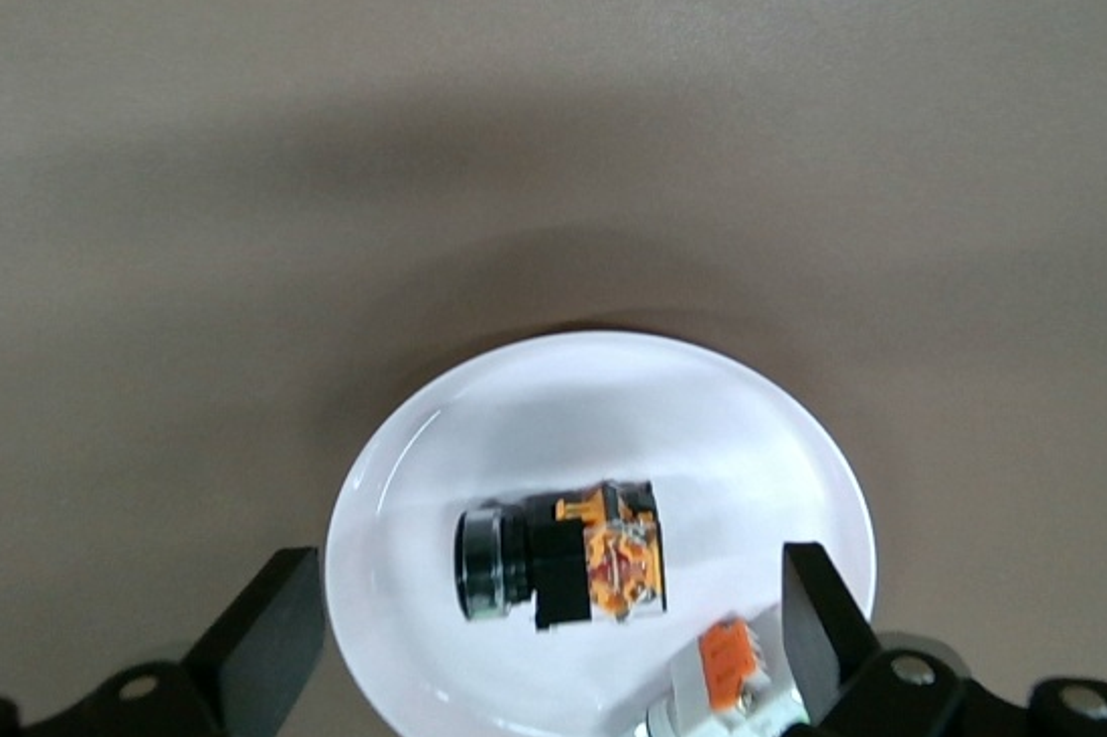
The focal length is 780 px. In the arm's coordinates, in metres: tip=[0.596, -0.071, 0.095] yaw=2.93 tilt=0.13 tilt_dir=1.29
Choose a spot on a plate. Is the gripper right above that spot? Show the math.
Plate: at (617, 402)
Going straight down, the gripper lands at: (569, 377)
Error right in the image ~ 0.016 m
Error up in the image ~ -0.010 m
Image right, in the arm's axes = (cos(yaw), sin(yaw)) = (cos(2.93), sin(2.93)) = (-0.978, 0.210)
Image up, in the arm's axes = (-sin(yaw), cos(yaw)) = (-0.210, -0.978)
Move = error right * image right + error up * image up = 0.016 * (-0.978, 0.210) + (-0.010) * (-0.210, -0.978) = (-0.014, 0.013) m
Goal = tip + move = (0.596, -0.071) + (-0.014, 0.013) = (0.582, -0.058) m
Distance to move = sqrt((-0.014)**2 + 0.013**2) = 0.019 m
Lined up (within 0.02 m)? 0.019 < 0.02, so yes
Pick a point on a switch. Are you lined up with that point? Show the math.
Switch: at (558, 558)
Going straight down, the gripper lands at: (569, 377)
Error right in the image ~ -0.003 m
Error up in the image ~ -0.051 m
Image right, in the arm's axes = (cos(yaw), sin(yaw)) = (cos(2.93), sin(2.93)) = (-0.978, 0.210)
Image up, in the arm's axes = (-sin(yaw), cos(yaw)) = (-0.210, -0.978)
Move = error right * image right + error up * image up = -0.003 * (-0.978, 0.210) + (-0.051) * (-0.210, -0.978) = (0.014, 0.049) m
Goal = tip + move = (0.596, -0.071) + (0.014, 0.049) = (0.610, -0.022) m
Distance to move = sqrt(0.014**2 + 0.049**2) = 0.051 m
Lined up (within 0.02 m)? 0.051 >= 0.02, so no
